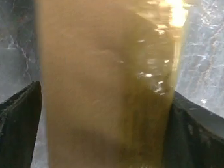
distance left right from fingers to the box near (109, 62)? No need to be exact.
6 millimetres right.
